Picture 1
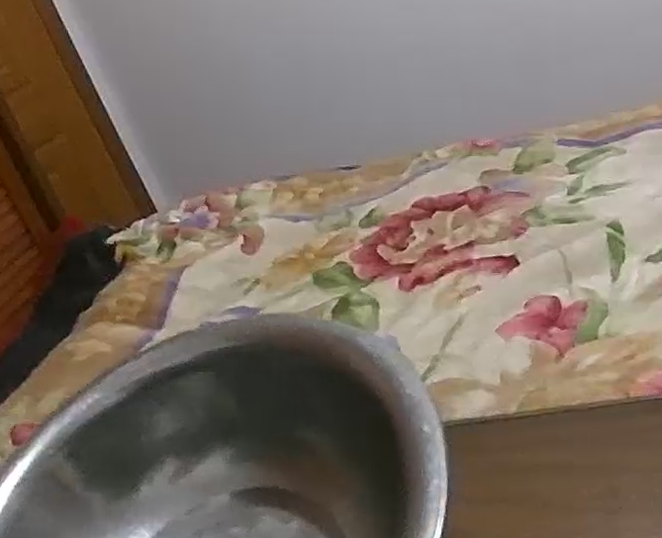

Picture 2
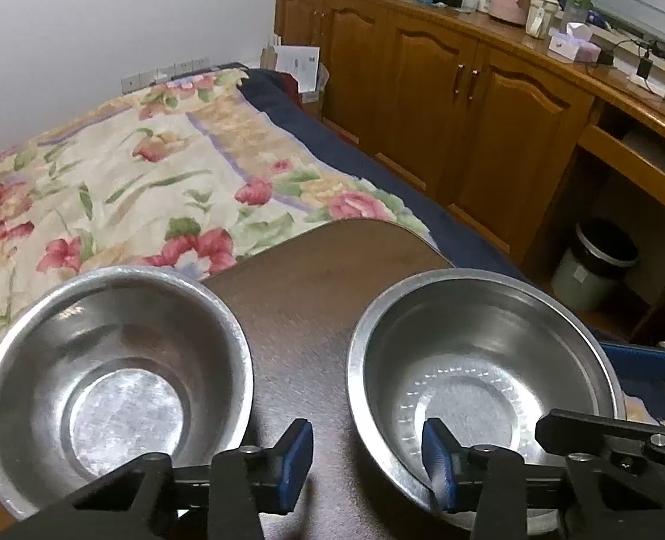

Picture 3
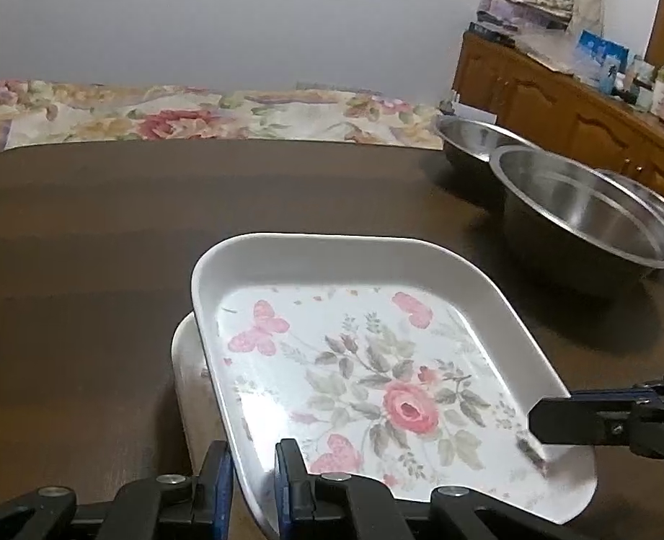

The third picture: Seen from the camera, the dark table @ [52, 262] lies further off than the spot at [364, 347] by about 1.9 inches.
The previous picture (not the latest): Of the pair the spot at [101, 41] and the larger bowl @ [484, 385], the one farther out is the spot at [101, 41].
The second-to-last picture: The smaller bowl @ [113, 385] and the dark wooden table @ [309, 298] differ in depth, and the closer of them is the smaller bowl.
